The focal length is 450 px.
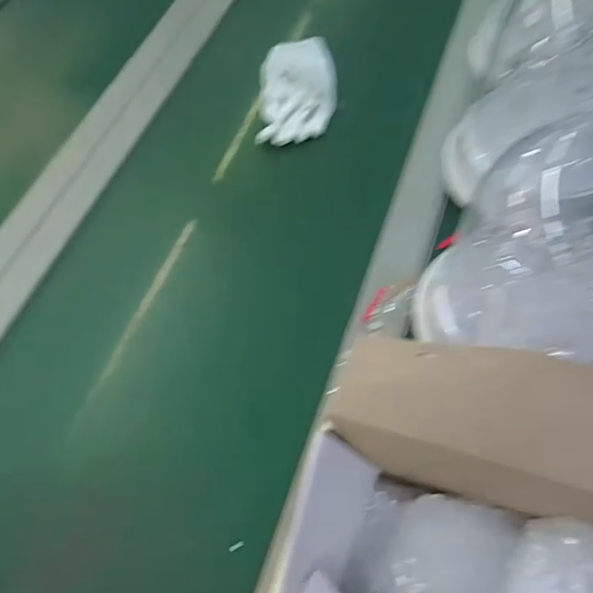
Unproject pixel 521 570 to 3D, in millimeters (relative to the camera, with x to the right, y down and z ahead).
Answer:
(119, 145, 241)

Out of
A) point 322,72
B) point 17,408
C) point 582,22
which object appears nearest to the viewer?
point 582,22

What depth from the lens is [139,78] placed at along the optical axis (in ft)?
1.850

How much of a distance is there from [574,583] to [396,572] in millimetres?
89

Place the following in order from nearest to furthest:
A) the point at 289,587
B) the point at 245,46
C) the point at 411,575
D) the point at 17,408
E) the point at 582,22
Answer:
the point at 289,587
the point at 411,575
the point at 582,22
the point at 17,408
the point at 245,46

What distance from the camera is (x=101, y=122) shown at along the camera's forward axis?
1.761ft

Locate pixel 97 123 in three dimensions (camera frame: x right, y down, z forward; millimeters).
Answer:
(-233, -203, 535)

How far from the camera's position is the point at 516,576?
0.242 meters

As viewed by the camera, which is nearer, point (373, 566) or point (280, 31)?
point (373, 566)

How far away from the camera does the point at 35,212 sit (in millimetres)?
484

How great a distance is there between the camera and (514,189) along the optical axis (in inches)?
9.67

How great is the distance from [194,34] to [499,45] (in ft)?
1.359

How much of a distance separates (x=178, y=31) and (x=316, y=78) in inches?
8.74

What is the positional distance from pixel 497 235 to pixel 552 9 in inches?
6.60

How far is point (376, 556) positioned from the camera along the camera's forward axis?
26.1cm

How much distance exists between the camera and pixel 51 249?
457 millimetres

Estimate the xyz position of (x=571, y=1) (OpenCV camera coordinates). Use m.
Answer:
(0.175, -0.187, 0.289)

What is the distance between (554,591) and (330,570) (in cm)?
11.4

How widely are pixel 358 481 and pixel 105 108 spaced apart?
1.675ft

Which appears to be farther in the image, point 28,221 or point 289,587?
point 28,221

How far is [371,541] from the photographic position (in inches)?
10.44

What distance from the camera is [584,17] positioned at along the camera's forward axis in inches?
11.37

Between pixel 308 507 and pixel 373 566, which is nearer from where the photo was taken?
pixel 308 507
